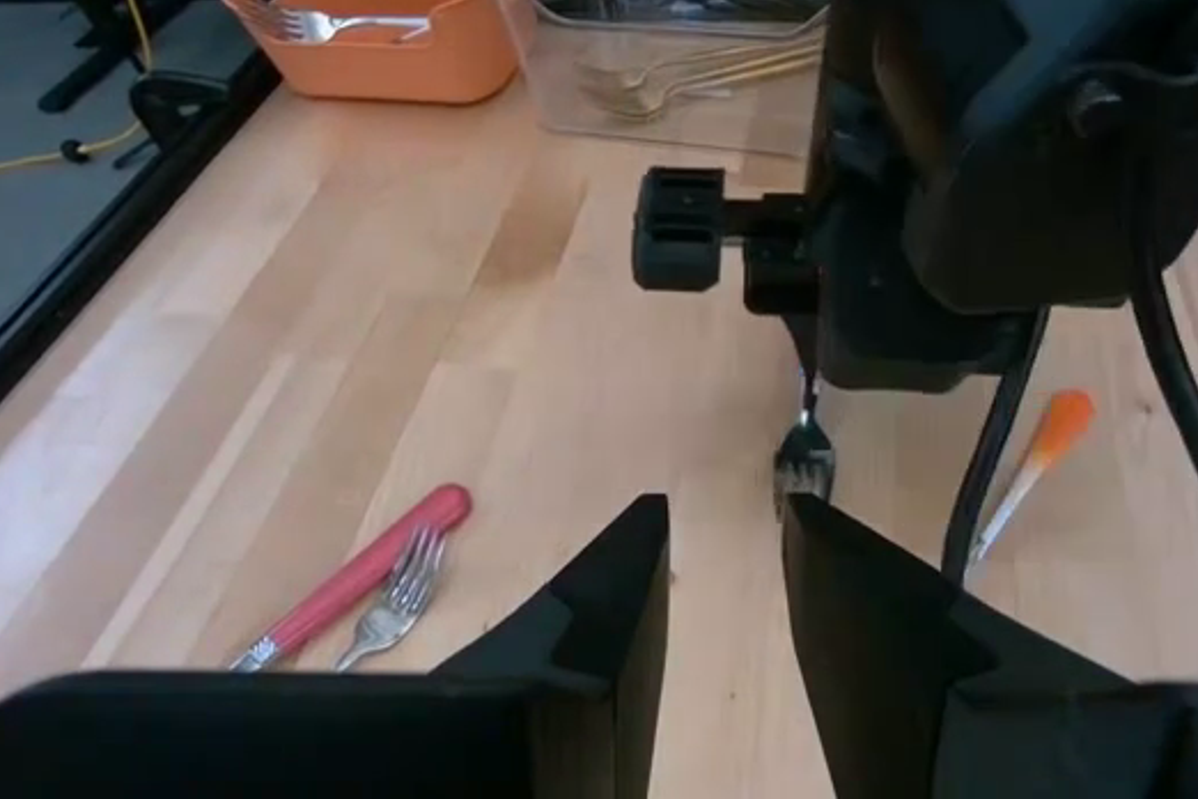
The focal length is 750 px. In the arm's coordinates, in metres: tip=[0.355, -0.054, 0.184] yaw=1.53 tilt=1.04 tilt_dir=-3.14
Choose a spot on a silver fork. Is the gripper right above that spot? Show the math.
Silver fork: pixel (389, 616)
Where the gripper would land: below the picture
Offset right in the picture ≈ -0.135 m
Offset up in the picture ≈ 0.071 m
Picture right, in the arm's axes = (cos(yaw), sin(yaw)) = (cos(1.53), sin(1.53)) = (0.041, 0.999)
Picture up, in the arm's axes = (-sin(yaw), cos(yaw)) = (-0.999, 0.041)
Move = offset right × picture right + offset up × picture up = -0.135 × (0.041, 0.999) + 0.071 × (-0.999, 0.041) = (-0.076, -0.132) m
New position = tip + move = (0.355, -0.054) + (-0.076, -0.132) = (0.279, -0.186) m
Distance to move = √((-0.076)² + (-0.132)²) = 0.152 m
Lined up (within 0.02 m)? 0.152 ≥ 0.02, so no
